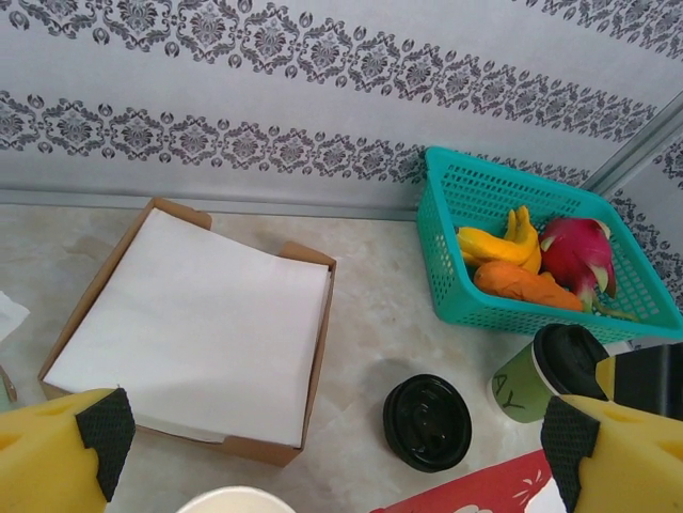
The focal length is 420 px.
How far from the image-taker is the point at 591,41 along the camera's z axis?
1.689 feet

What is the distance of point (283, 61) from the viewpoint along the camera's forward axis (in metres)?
0.436

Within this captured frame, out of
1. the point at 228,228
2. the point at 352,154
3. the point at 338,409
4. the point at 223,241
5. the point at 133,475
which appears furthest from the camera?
the point at 352,154

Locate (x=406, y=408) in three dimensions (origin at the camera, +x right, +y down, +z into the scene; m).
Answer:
(0.072, 0.148, 0.418)

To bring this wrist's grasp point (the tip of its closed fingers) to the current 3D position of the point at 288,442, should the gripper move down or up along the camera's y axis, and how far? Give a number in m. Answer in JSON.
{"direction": "down", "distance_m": 0.113}

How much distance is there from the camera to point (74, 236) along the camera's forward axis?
1.443 ft

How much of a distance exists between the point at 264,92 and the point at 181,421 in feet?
1.115

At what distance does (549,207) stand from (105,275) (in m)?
0.641

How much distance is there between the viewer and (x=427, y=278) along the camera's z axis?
0.583 metres

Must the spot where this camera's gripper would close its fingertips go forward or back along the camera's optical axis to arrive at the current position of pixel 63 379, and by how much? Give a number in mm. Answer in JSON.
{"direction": "forward", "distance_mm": 215}

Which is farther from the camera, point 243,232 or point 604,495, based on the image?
point 243,232

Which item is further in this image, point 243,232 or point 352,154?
point 352,154

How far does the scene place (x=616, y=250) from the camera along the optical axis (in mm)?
642

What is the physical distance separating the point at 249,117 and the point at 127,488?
1.252ft

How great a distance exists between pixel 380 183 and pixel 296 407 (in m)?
0.375

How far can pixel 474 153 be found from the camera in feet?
2.067

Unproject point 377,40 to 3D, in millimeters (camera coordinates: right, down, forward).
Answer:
(46, -234, 444)

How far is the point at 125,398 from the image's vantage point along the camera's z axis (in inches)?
3.66

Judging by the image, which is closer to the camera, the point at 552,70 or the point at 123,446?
the point at 123,446

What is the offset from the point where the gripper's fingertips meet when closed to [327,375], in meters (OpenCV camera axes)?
(-0.009, 0.088, 0.350)

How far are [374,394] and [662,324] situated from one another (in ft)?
1.363

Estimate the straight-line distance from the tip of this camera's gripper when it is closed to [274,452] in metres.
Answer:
0.286

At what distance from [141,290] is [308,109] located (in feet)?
0.900

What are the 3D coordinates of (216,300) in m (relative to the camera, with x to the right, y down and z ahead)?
(-0.114, 0.039, 0.405)

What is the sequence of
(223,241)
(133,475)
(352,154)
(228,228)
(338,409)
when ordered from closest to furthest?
1. (133,475)
2. (338,409)
3. (223,241)
4. (228,228)
5. (352,154)

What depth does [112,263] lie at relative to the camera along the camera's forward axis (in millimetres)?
383

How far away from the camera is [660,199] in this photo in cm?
68.0
